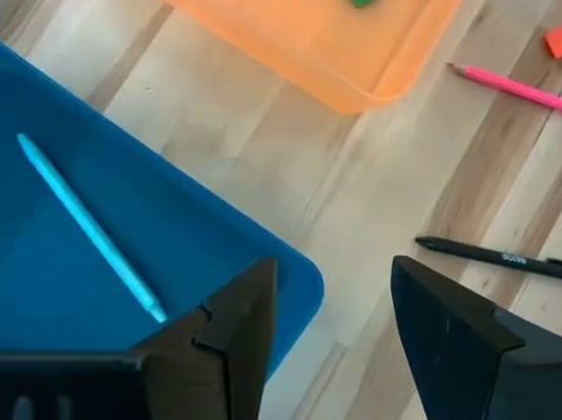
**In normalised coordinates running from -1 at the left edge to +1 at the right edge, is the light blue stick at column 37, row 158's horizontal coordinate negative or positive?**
Negative.

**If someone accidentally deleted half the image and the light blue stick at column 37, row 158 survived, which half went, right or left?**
Right.

